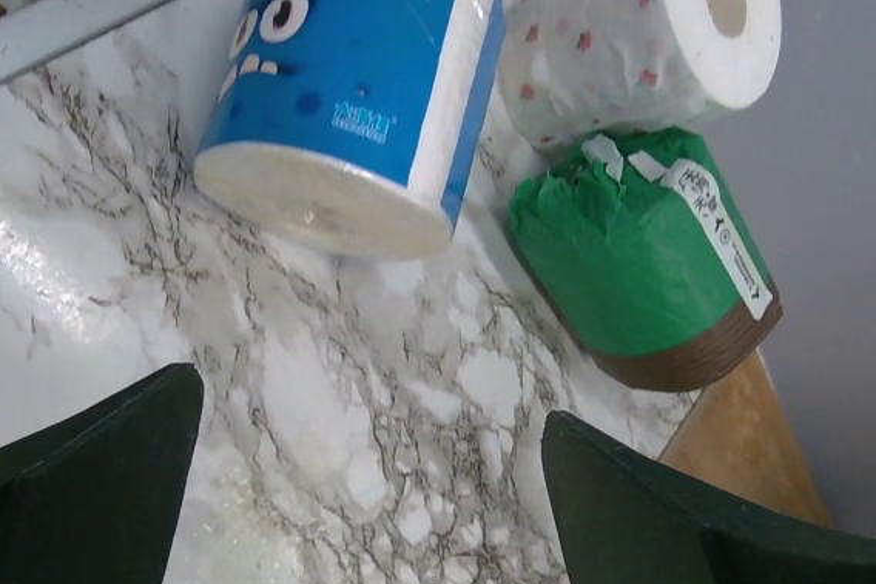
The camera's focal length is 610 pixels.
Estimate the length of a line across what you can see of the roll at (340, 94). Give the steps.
Physical size ≈ 9.8 cm
Opposite edges: (230, 66), (479, 131)
Size in the image = √((479 - 230)² + (131 - 66)²) = 257 px
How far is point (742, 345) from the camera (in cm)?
33.3
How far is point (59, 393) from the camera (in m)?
0.256
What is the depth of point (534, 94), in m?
0.357
